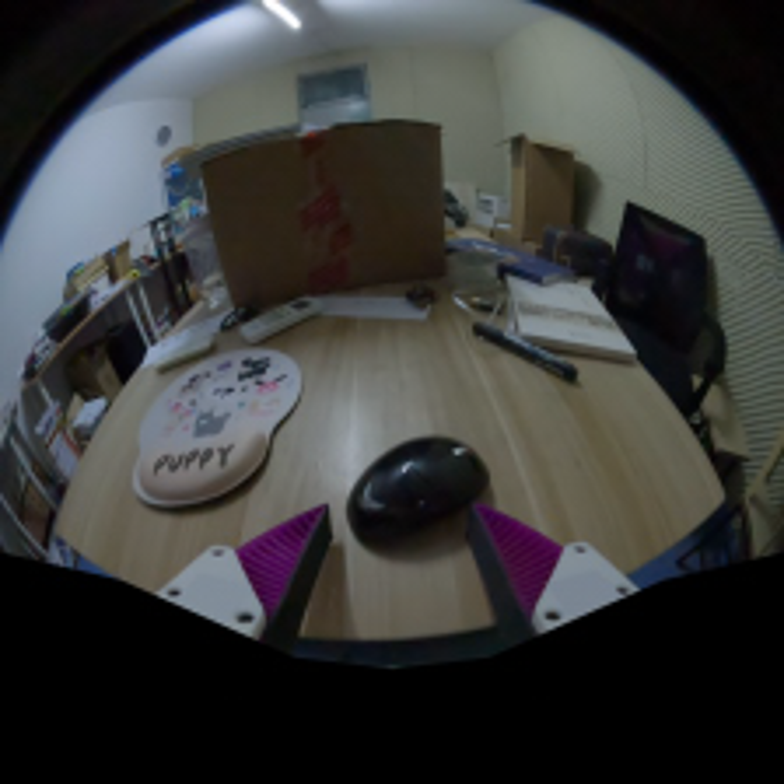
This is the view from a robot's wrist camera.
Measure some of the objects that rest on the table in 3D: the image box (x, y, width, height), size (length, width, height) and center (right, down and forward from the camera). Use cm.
1. black computer mouse: [346, 438, 144, 104]; [9.4, 5.1, 4.2]; [1.6, 6.7, 19.5] cm

